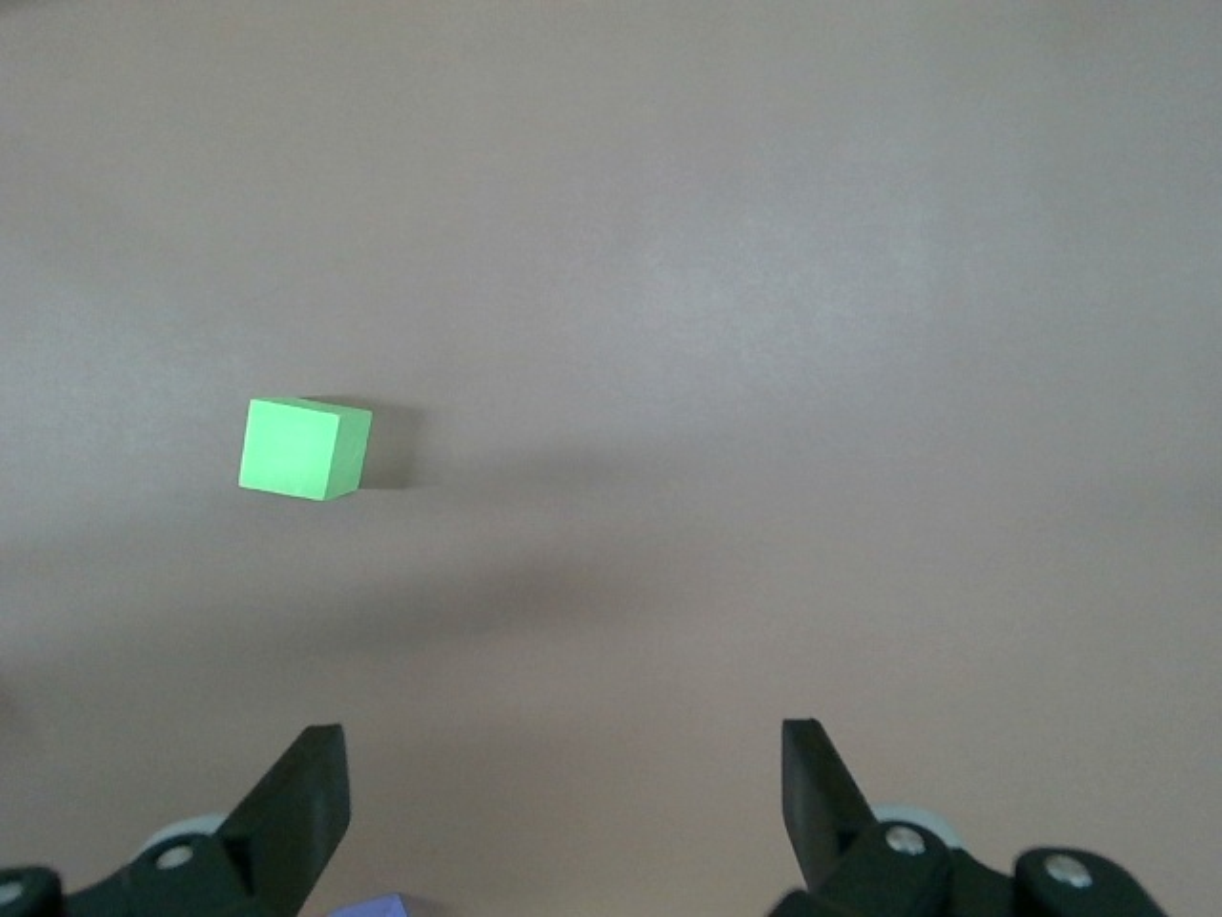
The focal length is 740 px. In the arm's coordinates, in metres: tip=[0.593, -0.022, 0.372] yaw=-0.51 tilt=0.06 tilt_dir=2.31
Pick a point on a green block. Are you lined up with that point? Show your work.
Green block: at (302, 449)
Spot straight below the gripper: (626, 493)
Gap right in the image: about -0.205 m
Gap up in the image: about 0.040 m
Image right, in the arm's axes = (cos(yaw), sin(yaw)) = (cos(-0.51), sin(-0.51)) = (0.873, -0.488)
Image up, in the arm's axes = (-sin(yaw), cos(yaw)) = (0.488, 0.873)
Move = gap right * image right + gap up * image up = -0.205 * (0.873, -0.488) + 0.040 * (0.488, 0.873) = (-0.159, 0.135) m
New position = tip + move = (0.593, -0.022) + (-0.159, 0.135) = (0.434, 0.113) m
Length of the move = sqrt((-0.159)^2 + 0.135^2) = 0.209 m
Lined up (within 0.02 m)? 0.209 >= 0.02, so no
